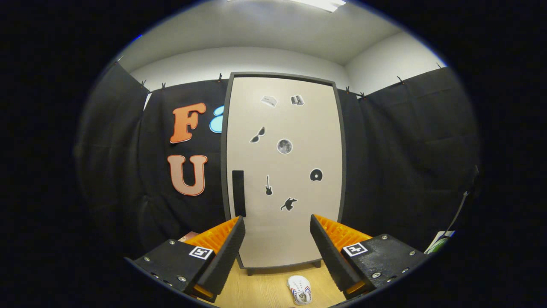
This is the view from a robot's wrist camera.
Check whether the distance from the camera to the point at (339,126) exceeds 20 inches.

nope

How much distance separates the camera from the shoe cabinet @ (284,170)?

14.8 inches

Tell me which of the point at (187,228) and the point at (350,252) is more distant from the lens.

the point at (187,228)

depth of the dark vertical handle @ (238,193)

13.1 inches

I need to know which is nearer the camera, the point at (294,162) or the point at (354,100).

the point at (294,162)

What's the range from the camera to the point at (279,174)?

14.7 inches

How far does the point at (190,194) lie from the point of view of this shot?

30.7 inches

How much is the distance from the shoe cabinet @ (284,170) to the point at (294,162)?

1.5 inches

